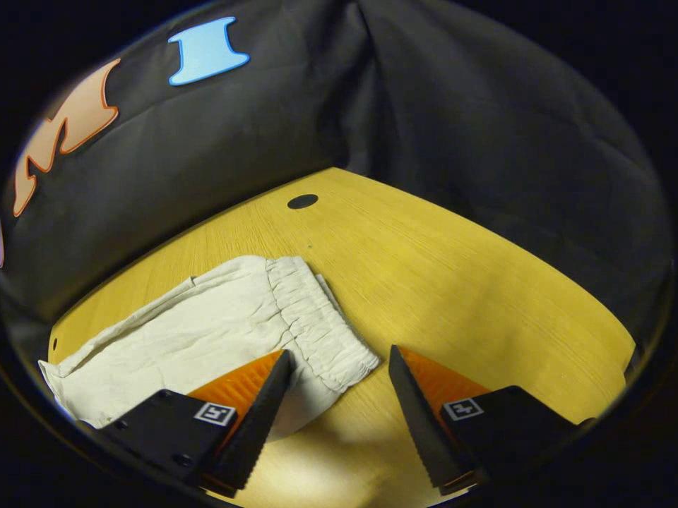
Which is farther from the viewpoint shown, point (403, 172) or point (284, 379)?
point (403, 172)

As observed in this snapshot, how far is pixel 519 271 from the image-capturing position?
18.9cm

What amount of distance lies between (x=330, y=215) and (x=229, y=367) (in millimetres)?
273

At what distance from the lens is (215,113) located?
313 millimetres

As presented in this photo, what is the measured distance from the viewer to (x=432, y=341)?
154 mm

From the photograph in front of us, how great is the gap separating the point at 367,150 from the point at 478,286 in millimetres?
504

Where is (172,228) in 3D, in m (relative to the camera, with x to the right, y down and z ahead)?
(-0.368, -0.068, 0.404)

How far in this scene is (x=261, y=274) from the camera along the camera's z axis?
216 millimetres

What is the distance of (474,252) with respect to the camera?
0.226 meters

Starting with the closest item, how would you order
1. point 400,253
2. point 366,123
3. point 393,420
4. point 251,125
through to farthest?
1. point 393,420
2. point 400,253
3. point 251,125
4. point 366,123

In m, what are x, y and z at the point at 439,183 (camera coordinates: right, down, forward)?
(0.267, -0.213, 0.539)

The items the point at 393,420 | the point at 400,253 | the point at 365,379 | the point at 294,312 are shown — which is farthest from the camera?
the point at 400,253

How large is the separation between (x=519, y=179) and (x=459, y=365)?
0.489 meters

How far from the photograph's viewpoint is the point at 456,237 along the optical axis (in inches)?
9.96

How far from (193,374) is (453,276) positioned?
0.259m

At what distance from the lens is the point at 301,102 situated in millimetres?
391

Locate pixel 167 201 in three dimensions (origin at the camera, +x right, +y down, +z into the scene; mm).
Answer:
(-354, -126, 360)

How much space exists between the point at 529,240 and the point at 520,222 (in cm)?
5.2

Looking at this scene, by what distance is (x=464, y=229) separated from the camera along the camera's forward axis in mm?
263

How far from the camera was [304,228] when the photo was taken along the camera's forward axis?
324 mm

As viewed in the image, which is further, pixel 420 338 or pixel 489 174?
pixel 489 174

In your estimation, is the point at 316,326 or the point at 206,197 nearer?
the point at 316,326

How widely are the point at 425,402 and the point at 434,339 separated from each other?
0.090 metres
